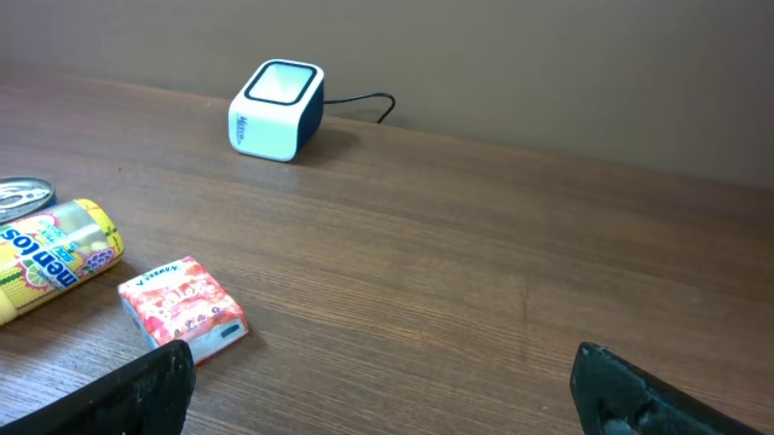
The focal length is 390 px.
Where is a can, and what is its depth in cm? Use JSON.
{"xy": [63, 243], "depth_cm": 26.6}
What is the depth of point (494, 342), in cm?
28.5
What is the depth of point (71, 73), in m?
0.686
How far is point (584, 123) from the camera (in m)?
0.549
